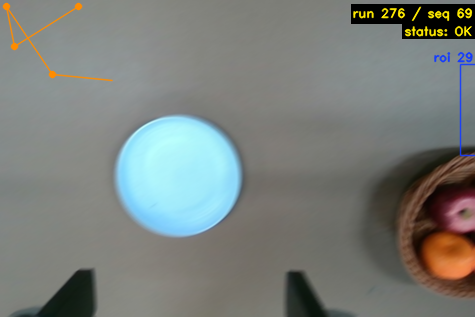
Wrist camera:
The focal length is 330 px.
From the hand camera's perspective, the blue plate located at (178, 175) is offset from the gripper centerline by 0.6 inches up.
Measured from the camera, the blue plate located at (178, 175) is 21.4 inches away.
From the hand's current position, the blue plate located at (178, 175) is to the left.
